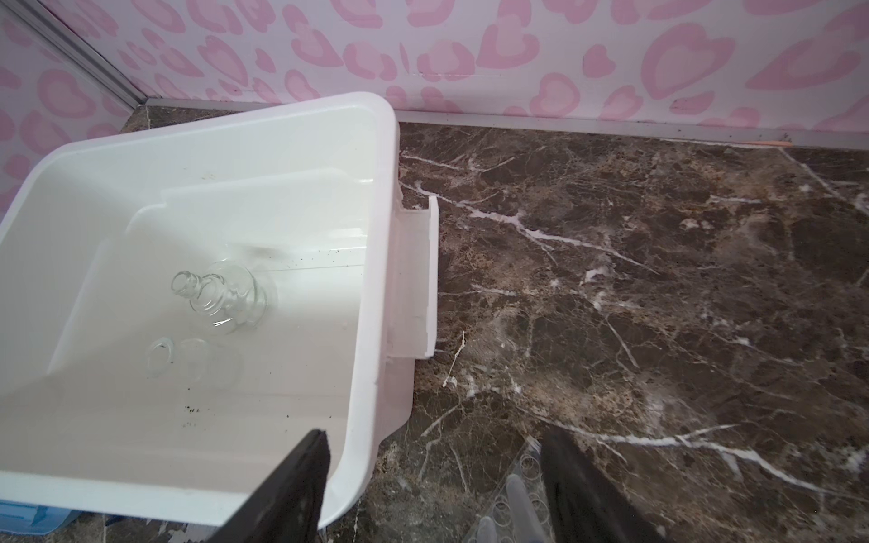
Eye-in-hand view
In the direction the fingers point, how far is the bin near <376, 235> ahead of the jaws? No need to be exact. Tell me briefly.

Around 10 centimeters to go.

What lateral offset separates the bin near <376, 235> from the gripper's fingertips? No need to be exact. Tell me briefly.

Something like 3 centimeters left.

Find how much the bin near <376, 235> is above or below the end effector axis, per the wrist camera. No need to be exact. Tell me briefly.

I'd say 3 centimeters up.

